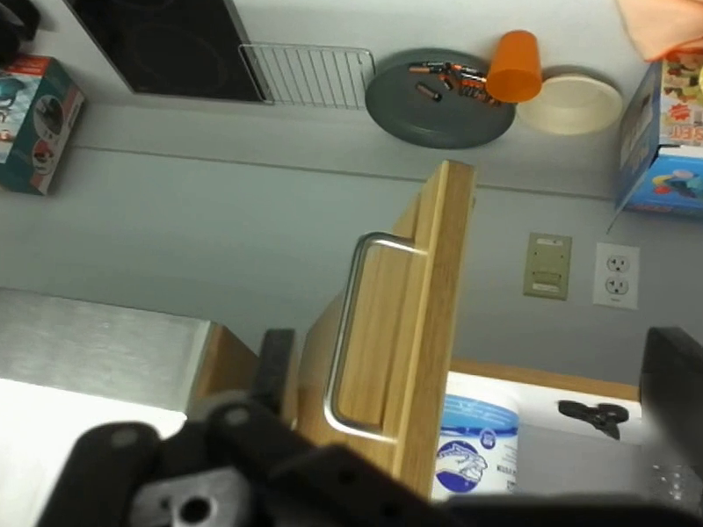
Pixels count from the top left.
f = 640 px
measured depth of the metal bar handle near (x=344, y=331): 33 centimeters
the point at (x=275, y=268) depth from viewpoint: 120 centimeters
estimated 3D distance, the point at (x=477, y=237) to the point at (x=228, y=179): 50 centimeters
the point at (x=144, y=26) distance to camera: 107 centimeters
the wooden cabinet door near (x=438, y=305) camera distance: 31 centimeters
